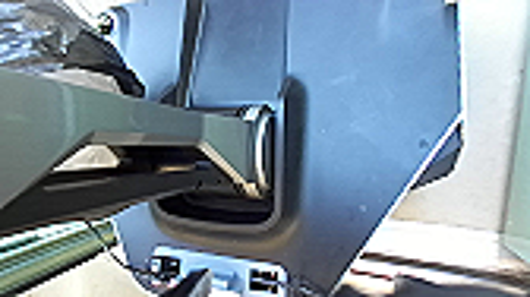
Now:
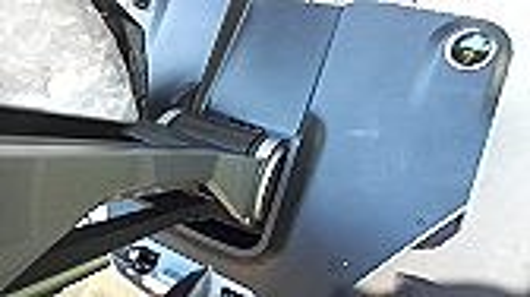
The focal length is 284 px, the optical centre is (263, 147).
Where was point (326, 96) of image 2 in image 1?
[298, 58]
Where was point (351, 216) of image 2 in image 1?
[355, 160]
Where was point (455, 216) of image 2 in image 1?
[455, 125]
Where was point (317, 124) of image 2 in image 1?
[296, 85]
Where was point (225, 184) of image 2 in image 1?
[219, 146]
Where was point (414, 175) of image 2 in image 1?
[403, 102]
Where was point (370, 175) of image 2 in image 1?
[361, 116]
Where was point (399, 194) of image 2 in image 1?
[393, 125]
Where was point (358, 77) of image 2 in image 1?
[322, 31]
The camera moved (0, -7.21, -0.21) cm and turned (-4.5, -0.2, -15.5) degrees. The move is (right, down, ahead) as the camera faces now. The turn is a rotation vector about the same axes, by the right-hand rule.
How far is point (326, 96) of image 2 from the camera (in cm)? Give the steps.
Match in image 1: (298, 58)
Lens distortion: small
With the camera's turn undone = (298, 58) rotated by (4.5, 0.2, 15.5) degrees = (326, 46)
Shift in y = 46 − 96 = -50 px
Pixels from centre = 46 − 147 = -101 px
Depth = (focal length × move down − pixels from centre × move ahead) / shift = (284 × (-7.21) − (-101) × (-0.21)) / (-50) = (-2047.64 − 21.21) / (-50) = -2068.85 / (-50) = 41.4 cm
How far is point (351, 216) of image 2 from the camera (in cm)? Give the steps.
Match in image 1: (355, 160)
Lens distortion: small
With the camera's turn undone = (355, 160) rotated by (4.5, 0.2, 15.5) degrees = (352, 162)
Shift in y = 162 − 216 = -54 px
Pixels from centre = 162 − 147 = 15 px
Depth = (focal length × move down − pixels from centre × move ahead) / shift = (284 × (-7.21) − 15 × (-0.21)) / (-54) = (-2047.64 − (-3.15)) / (-54) = -2044.49 / (-54) = 37.9 cm
